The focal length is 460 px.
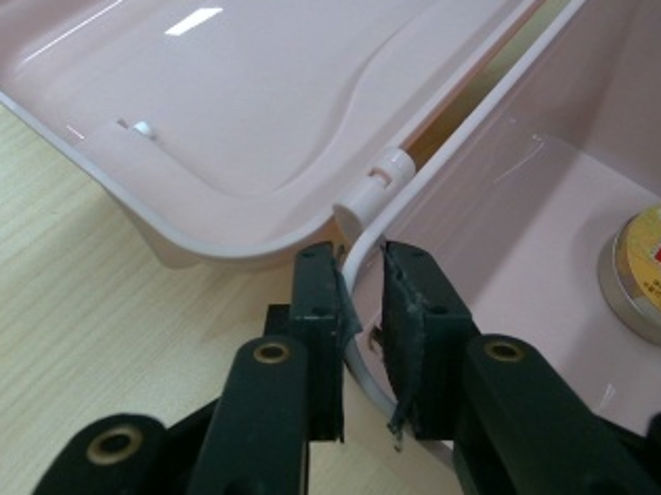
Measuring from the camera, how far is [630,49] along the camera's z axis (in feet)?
0.693

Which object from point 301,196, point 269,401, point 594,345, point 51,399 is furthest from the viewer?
point 594,345

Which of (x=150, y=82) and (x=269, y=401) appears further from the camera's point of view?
(x=150, y=82)

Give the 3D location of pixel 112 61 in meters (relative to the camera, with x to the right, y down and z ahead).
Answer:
(-0.082, -0.070, 0.168)

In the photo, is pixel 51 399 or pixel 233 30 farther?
pixel 51 399

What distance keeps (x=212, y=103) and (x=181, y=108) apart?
0.036ft

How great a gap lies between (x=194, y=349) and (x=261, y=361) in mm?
155

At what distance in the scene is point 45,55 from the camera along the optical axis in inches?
6.67

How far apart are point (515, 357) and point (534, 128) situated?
224mm

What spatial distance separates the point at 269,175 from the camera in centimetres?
14.6

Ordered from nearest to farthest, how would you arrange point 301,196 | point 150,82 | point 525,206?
point 301,196 < point 150,82 < point 525,206

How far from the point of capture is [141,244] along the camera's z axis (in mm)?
230

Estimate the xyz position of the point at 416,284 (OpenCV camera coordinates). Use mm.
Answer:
(16, 7, 84)

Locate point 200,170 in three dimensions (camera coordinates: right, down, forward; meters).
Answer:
(-0.042, -0.024, 0.145)

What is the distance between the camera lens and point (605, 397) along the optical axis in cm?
20.8

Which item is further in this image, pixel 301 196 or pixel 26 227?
pixel 26 227

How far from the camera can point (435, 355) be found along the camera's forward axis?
75mm

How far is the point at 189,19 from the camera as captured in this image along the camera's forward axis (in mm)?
178

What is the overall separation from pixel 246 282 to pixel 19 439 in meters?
0.117

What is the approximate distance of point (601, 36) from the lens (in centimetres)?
20.9

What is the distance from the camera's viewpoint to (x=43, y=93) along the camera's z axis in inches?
6.33

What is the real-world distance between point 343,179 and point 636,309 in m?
0.166

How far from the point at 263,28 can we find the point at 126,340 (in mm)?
150
